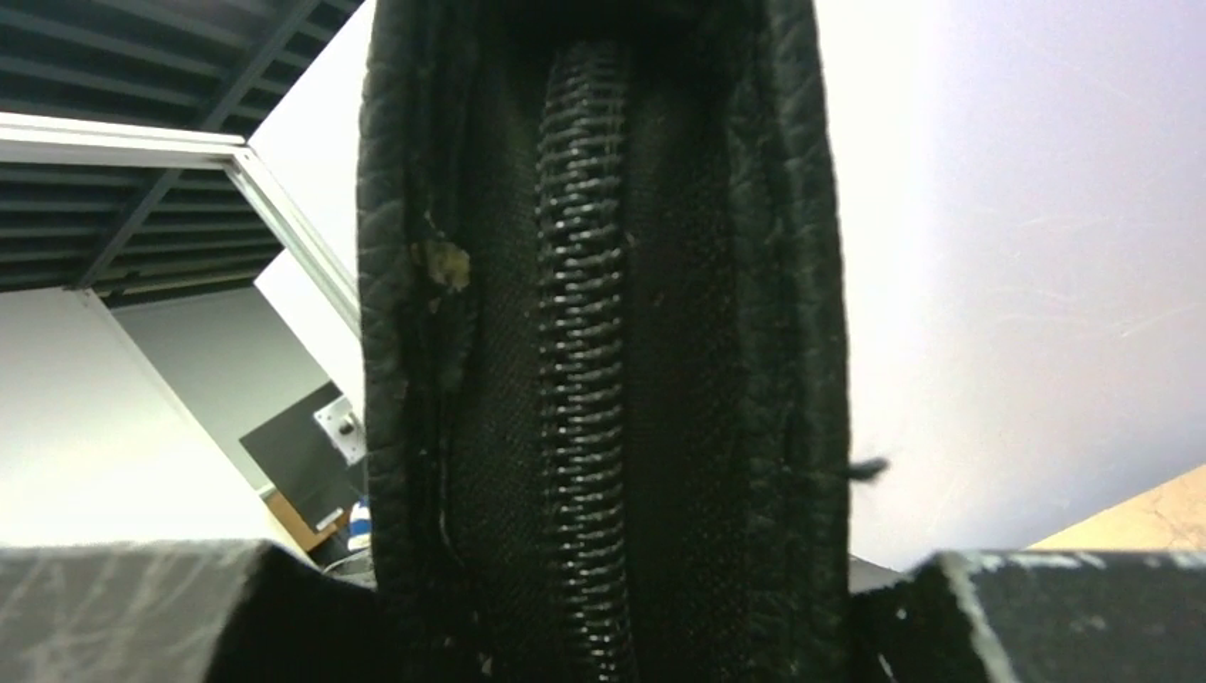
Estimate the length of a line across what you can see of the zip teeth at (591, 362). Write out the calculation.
Actual size ≈ 1.0 cm
Opposite edges: (540, 363), (621, 362)
Size in pixels = √((621 − 540)² + (363 − 362)²) = 81 px
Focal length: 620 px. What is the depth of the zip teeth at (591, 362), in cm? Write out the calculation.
Depth = focal length × actual size / size in pixels = 620 × 1.0 / 81 = 7.7 cm
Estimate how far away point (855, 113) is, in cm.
60.0
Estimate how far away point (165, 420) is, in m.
2.82
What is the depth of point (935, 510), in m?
0.68
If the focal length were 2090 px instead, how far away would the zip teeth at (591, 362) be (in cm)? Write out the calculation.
Depth = focal length × actual size / size in pixels = 2090 × 1.0 / 81 = 25.8 cm
